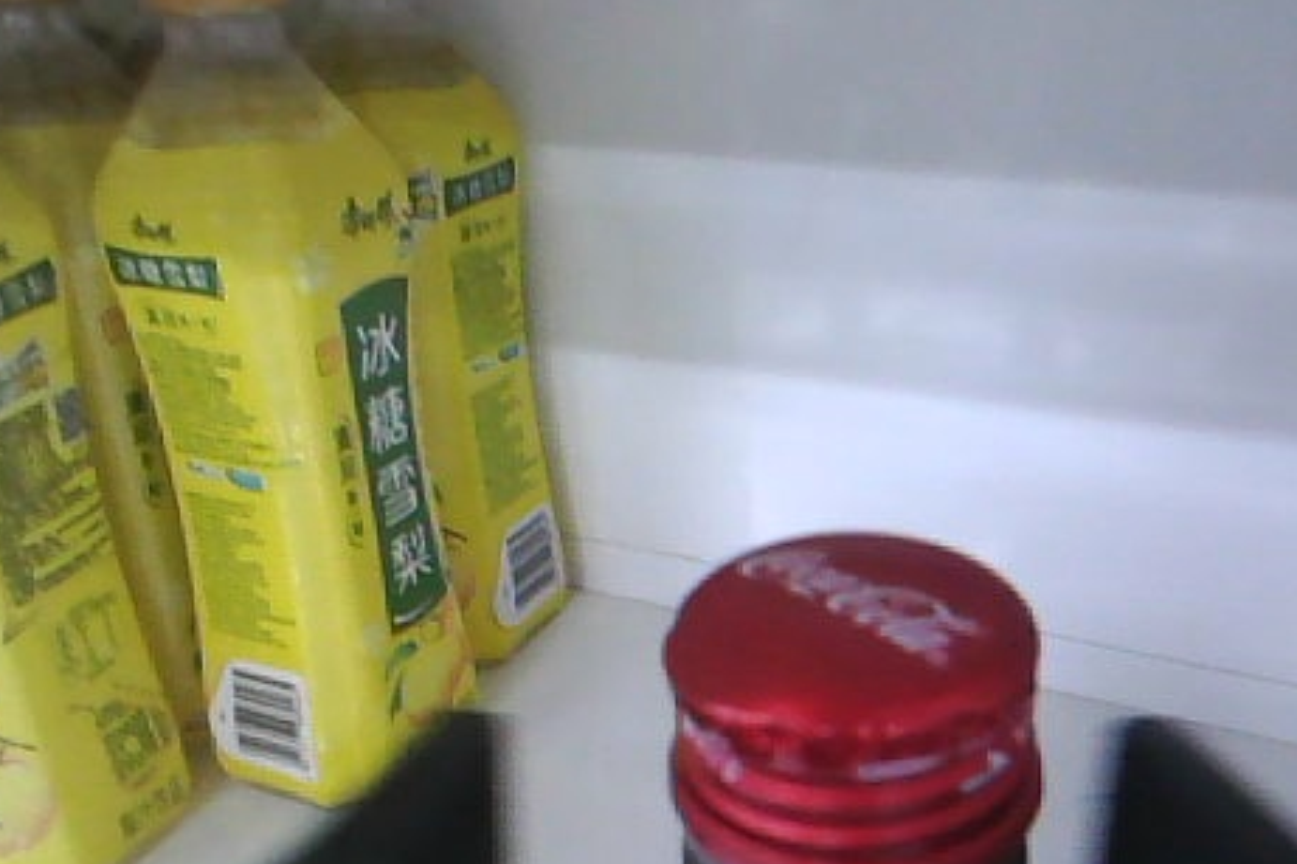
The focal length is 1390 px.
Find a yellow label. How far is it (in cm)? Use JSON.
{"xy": [260, 257], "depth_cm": 31.7}
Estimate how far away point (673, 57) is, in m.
0.394
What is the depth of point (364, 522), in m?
0.355
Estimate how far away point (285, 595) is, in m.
0.350
